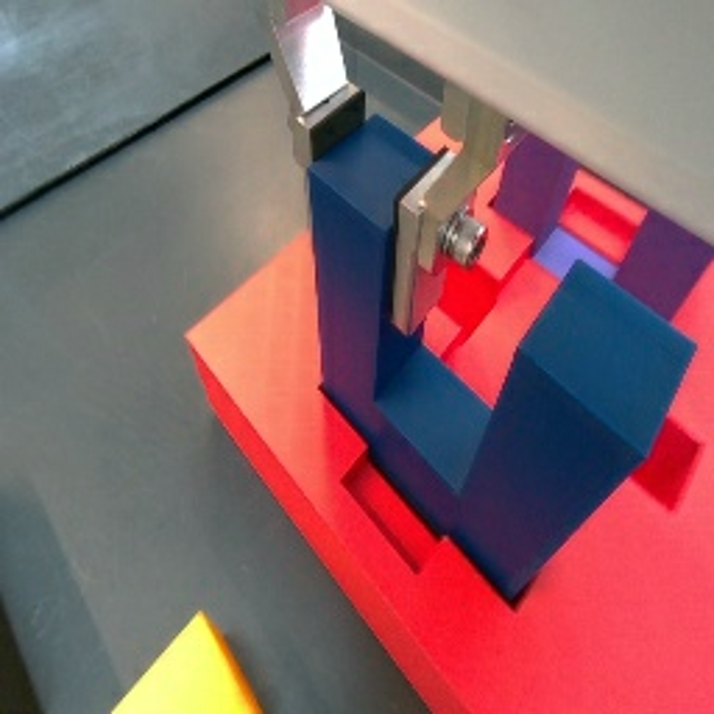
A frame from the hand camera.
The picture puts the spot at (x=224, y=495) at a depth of 23.0 centimetres.
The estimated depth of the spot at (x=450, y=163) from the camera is 12.2 centimetres.
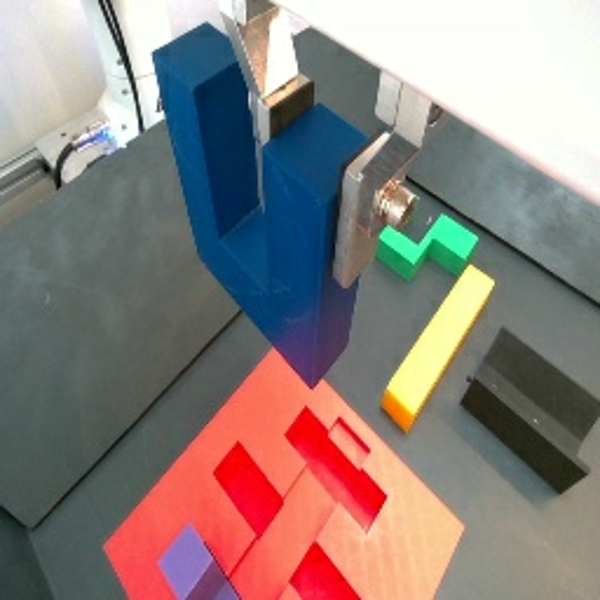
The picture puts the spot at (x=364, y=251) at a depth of 14.4 centimetres.
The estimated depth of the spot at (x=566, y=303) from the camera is 51.2 centimetres.
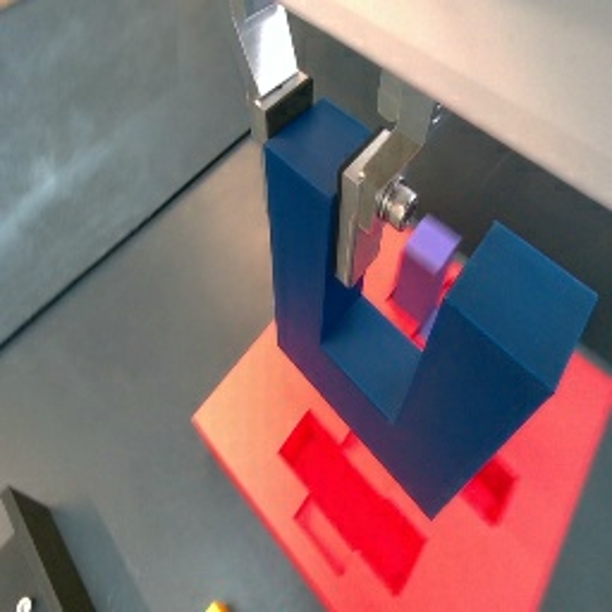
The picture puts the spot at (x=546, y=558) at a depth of 23.2 centimetres.
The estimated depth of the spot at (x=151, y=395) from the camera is 35.0 centimetres.
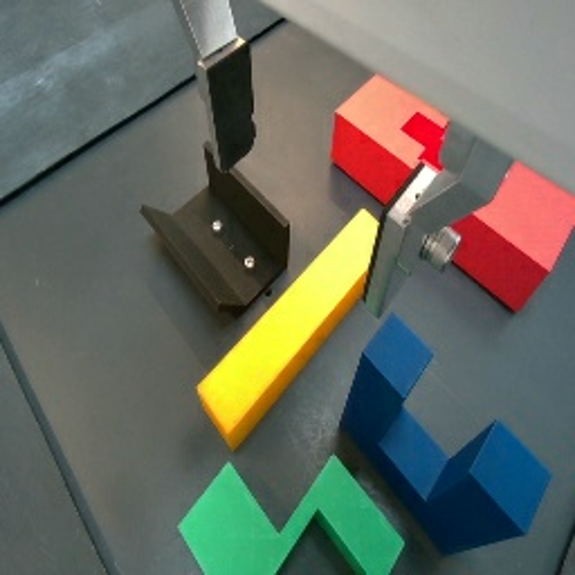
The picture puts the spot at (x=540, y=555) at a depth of 24.7 centimetres.
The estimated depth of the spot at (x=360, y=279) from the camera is 30.9 centimetres.
